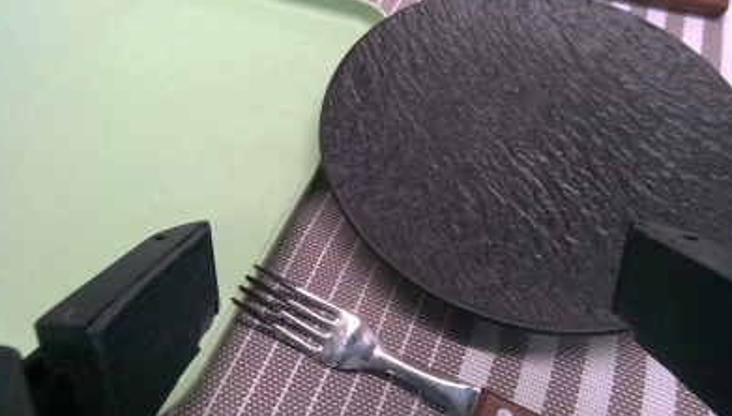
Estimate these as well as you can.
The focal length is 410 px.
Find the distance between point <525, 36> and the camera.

23.5 cm

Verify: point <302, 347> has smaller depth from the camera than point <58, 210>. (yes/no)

yes

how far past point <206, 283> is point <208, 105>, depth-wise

15.5 cm

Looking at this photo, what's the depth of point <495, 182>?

19.2 cm

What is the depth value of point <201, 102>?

24.5 cm

